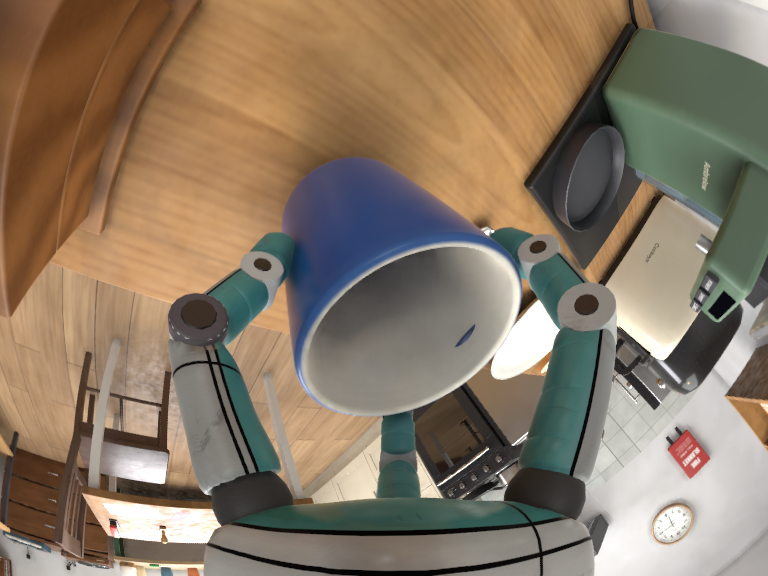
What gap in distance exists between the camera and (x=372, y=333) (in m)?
0.15

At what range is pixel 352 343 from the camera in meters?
0.14

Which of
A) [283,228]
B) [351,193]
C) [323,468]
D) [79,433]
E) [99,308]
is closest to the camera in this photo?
[351,193]

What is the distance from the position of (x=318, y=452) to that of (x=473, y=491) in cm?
138.3

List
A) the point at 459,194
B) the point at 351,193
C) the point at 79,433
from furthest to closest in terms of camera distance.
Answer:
the point at 79,433 → the point at 459,194 → the point at 351,193

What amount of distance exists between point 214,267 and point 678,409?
2.31m

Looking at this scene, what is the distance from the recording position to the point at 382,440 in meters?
0.12

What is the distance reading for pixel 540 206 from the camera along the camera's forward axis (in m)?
0.26

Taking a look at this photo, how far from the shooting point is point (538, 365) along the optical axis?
0.55m

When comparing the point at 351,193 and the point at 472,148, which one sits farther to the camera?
the point at 472,148

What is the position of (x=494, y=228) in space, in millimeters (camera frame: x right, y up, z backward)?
(101, 54, -262)

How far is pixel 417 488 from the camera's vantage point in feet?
0.30

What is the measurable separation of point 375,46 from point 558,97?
174 mm

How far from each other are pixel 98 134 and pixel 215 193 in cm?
7.8

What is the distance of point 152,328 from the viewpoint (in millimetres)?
1073

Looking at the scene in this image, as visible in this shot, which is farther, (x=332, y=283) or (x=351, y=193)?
(x=351, y=193)

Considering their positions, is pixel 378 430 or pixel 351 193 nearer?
pixel 351 193

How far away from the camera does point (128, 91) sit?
8.8cm

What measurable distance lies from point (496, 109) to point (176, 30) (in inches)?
8.31

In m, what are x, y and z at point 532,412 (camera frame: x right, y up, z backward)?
(0.815, -0.683, -1.438)

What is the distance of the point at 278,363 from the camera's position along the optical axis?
4.969 ft

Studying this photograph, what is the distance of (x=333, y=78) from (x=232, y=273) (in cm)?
12.9

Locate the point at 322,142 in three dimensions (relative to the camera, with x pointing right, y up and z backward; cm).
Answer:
(-3.6, 8.4, -16.1)
